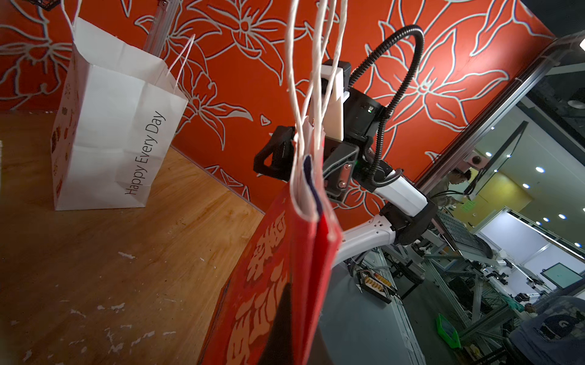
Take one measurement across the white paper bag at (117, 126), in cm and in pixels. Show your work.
Real size ≈ 33.3 cm
Edges: (103, 208), (132, 46)
Size in the image = sqrt((132 - 103)^2 + (208 - 46)^2) = 165 px
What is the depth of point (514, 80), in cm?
60.2
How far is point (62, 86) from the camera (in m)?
0.552
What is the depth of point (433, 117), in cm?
66.7
